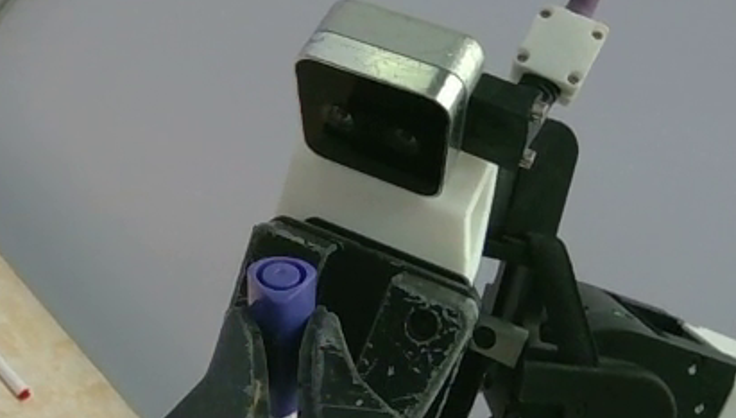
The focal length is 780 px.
Query: depth of pixel x=708, y=189
[mm]
Result: 654 mm.
Query: How far away from the viewer does pixel x=117, y=135 sit in mm?
Result: 756 mm.
Query: Tell me which of pixel x=240, y=182 and pixel x=43, y=413 sits nearer to the lens.
Result: Pixel x=43, y=413.
Query: I want to know how far pixel x=49, y=63 is from the camera. [mm]
Result: 773 mm.
